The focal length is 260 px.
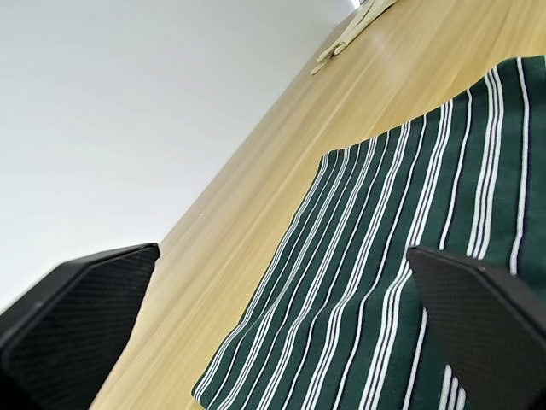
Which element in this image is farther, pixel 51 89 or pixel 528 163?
pixel 51 89

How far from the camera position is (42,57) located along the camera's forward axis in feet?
1.660

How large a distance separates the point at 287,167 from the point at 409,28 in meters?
0.284

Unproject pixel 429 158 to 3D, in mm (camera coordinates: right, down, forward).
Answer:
(120, -49, 204)

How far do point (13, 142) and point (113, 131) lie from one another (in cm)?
17.9

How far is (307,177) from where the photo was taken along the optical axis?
33.2 cm

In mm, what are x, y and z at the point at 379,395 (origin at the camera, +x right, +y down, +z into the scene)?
(51, 86, 128)

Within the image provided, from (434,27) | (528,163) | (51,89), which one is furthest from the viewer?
(51,89)

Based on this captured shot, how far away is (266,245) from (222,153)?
493 millimetres

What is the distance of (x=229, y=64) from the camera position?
2.272 ft

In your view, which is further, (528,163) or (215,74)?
(215,74)

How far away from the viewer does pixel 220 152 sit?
71.6 centimetres

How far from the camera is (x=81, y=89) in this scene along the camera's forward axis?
54.7 centimetres

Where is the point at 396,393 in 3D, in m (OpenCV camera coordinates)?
(0.057, 0.082, 0.124)

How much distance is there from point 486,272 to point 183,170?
0.699m

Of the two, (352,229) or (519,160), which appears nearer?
(519,160)

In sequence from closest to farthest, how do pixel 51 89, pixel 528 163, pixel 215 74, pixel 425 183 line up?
pixel 528 163
pixel 425 183
pixel 51 89
pixel 215 74

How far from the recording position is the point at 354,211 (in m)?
0.228

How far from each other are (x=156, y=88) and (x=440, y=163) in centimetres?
65.1

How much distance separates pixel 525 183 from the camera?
0.142 meters

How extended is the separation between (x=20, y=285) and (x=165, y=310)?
1.356 ft

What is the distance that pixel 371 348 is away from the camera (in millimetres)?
145

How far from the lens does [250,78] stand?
726 millimetres
